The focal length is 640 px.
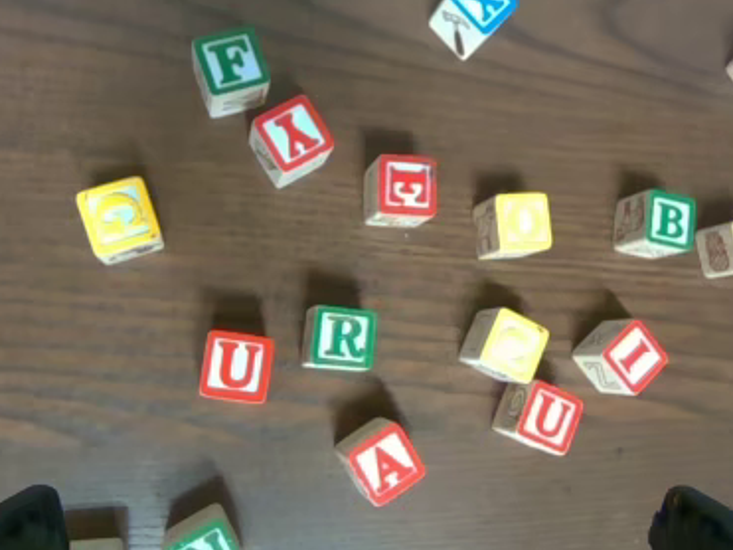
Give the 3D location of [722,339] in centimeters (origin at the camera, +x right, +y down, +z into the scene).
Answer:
(21.6, 3.9, 39.2)

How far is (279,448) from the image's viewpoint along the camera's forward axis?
320 millimetres

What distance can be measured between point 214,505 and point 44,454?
0.083 meters

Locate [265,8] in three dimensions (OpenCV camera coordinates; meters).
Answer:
(-0.054, -0.141, 0.345)

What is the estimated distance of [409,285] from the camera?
34.7 centimetres

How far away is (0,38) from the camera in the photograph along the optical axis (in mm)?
311

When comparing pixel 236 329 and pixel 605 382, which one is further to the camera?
pixel 605 382

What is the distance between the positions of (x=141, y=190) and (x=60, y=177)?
53mm

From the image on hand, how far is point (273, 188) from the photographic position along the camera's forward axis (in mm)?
334

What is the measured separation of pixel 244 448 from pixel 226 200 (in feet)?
0.409

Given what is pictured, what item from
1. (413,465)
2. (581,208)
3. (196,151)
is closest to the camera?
(413,465)

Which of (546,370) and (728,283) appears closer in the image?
(546,370)

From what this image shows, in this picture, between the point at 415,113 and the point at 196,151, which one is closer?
the point at 196,151

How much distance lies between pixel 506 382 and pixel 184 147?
211 mm

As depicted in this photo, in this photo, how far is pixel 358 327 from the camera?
0.306 metres

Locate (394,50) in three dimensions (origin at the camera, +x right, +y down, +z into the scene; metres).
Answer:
(0.015, -0.124, 0.361)

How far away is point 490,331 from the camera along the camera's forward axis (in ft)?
1.058

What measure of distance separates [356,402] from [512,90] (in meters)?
0.200

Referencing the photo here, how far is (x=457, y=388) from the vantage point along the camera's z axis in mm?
346

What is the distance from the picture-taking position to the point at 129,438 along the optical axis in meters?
0.303

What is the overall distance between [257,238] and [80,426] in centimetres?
12.4

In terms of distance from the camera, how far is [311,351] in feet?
0.991

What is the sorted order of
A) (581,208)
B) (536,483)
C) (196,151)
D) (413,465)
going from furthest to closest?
1. (581,208)
2. (536,483)
3. (196,151)
4. (413,465)
